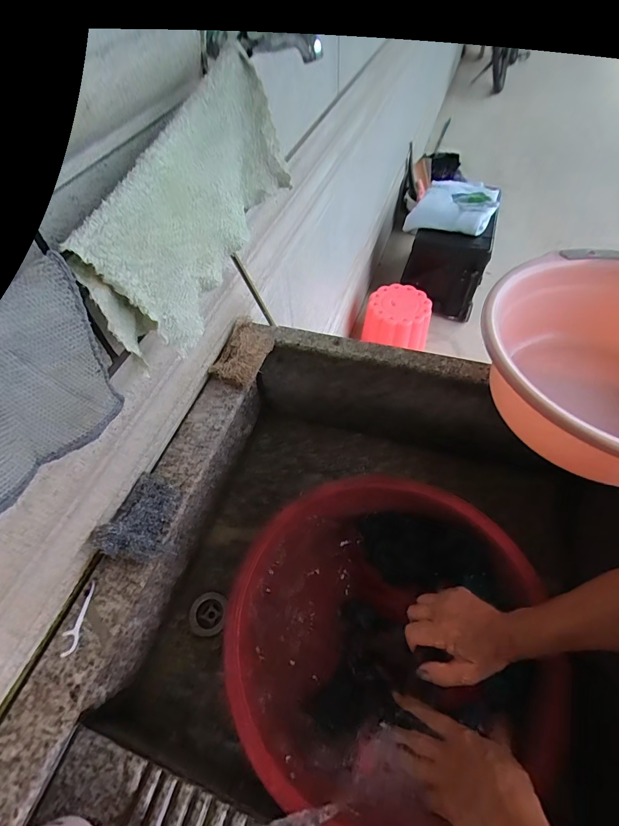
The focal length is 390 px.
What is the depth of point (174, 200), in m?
0.35
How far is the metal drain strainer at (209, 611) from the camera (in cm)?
59.6
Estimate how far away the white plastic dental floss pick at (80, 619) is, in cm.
39.8
